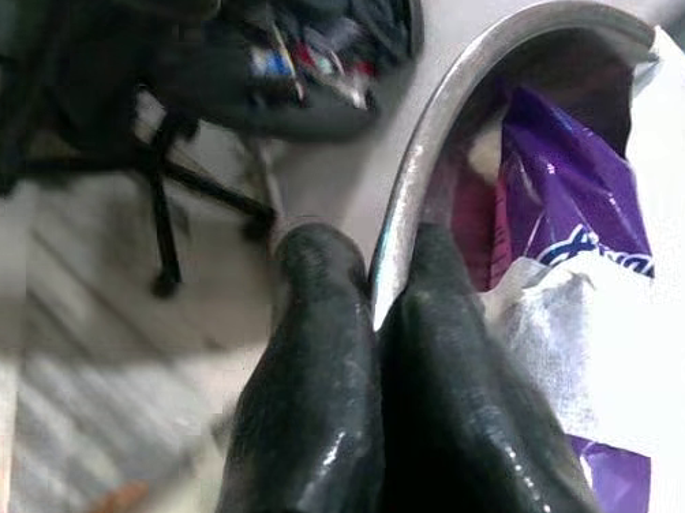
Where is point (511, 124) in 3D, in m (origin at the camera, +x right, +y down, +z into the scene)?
(0.040, -0.031, 0.130)

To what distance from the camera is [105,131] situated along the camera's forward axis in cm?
76.4

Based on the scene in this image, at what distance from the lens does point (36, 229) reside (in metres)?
0.968

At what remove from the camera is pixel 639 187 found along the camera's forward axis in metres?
0.124

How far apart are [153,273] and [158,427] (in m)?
0.302

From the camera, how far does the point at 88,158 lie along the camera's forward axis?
1.020m

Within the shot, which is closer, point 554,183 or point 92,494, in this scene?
point 554,183

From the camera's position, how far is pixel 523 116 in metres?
0.128

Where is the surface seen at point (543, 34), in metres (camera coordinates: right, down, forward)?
(0.042, -0.047, 0.114)

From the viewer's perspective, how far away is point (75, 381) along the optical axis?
0.868 m

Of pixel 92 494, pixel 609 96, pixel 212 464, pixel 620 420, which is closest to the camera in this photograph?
pixel 620 420

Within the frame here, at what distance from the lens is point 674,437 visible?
0.101 meters

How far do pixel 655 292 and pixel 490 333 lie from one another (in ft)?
0.195

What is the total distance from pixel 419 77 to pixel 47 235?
731 millimetres

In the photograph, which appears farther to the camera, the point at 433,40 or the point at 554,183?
the point at 433,40

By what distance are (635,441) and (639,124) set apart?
0.256 ft

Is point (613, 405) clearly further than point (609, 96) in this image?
No

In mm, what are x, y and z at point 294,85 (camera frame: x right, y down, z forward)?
(-74, -258, 814)

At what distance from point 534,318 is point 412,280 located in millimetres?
33

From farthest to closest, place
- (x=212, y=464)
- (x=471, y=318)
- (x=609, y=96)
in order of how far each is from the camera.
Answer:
(x=212, y=464), (x=609, y=96), (x=471, y=318)

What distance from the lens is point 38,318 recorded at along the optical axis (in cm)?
88.6

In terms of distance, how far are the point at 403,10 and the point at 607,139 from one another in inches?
35.73

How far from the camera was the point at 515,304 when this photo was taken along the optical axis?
0.105m
